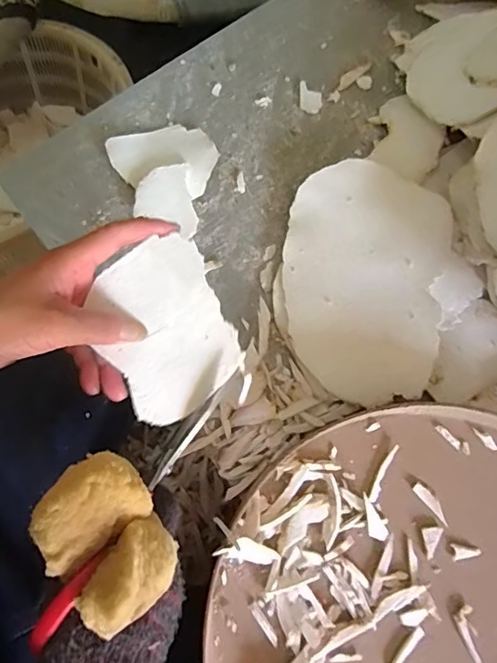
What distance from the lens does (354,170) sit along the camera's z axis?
0.45 meters

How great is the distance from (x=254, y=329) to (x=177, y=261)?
113mm

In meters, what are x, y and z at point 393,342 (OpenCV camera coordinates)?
(0.110, 0.006, 0.416)

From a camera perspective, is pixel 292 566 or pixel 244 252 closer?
pixel 292 566

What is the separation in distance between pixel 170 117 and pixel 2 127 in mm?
728

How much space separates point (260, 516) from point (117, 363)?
0.507ft

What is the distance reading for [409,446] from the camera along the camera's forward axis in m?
0.41

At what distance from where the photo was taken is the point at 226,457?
0.40m

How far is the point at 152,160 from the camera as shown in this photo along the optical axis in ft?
1.50

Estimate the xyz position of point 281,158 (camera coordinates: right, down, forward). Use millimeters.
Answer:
(31, -166, 482)

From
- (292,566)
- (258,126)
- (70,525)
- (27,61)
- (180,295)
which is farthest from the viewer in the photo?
(27,61)

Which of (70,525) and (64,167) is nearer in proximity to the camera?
(70,525)

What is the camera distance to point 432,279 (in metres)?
0.43

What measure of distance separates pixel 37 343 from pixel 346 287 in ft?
0.82

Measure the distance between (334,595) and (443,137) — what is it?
0.38m

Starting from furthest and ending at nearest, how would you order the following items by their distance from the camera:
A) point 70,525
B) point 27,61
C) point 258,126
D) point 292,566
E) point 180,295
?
1. point 27,61
2. point 258,126
3. point 292,566
4. point 180,295
5. point 70,525

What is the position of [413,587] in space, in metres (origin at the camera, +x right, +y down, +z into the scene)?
(0.108, 0.169, 0.386)

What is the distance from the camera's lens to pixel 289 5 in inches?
21.03

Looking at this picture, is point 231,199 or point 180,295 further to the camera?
point 231,199

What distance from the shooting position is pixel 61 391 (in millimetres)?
441

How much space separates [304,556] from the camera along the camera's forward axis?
0.39 meters

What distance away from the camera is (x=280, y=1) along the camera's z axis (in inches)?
21.24

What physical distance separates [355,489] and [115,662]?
0.655ft
